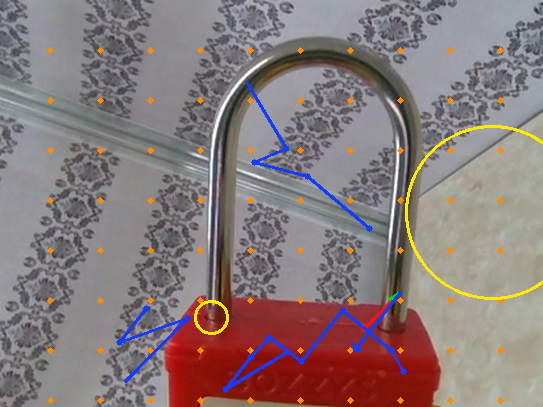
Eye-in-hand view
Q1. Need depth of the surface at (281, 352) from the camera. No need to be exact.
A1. 72 mm.

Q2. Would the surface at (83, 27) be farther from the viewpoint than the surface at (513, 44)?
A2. Yes.

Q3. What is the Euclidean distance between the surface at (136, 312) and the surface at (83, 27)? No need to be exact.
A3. 356 mm.

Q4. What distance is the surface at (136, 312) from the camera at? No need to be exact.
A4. 680 mm.

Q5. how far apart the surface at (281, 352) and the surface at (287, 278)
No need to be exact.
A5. 713 mm.

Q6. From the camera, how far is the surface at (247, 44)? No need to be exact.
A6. 596 mm.

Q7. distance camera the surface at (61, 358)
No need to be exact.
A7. 624 mm.

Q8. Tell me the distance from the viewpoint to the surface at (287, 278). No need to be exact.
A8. 779 mm.

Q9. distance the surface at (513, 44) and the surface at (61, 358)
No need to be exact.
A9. 620 mm.

